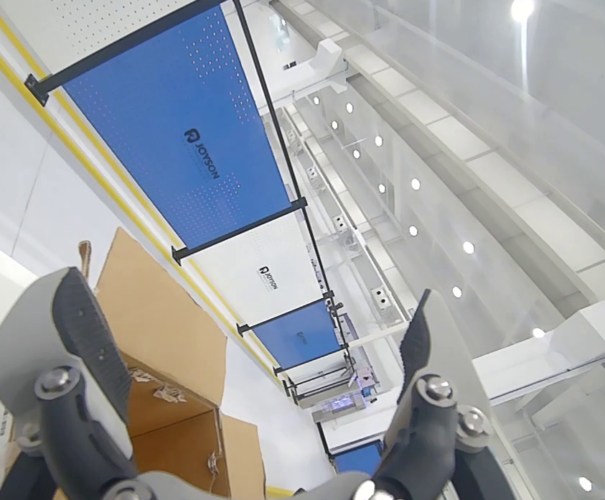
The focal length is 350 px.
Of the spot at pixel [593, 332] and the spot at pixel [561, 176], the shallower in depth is the spot at pixel [593, 332].
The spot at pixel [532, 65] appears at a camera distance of 6.39 m.
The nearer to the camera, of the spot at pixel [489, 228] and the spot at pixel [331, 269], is the spot at pixel [489, 228].
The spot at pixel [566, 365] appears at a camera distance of 5.50 m.
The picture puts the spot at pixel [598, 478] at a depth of 5.63 m.
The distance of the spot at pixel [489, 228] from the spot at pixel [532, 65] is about 2.87 m.
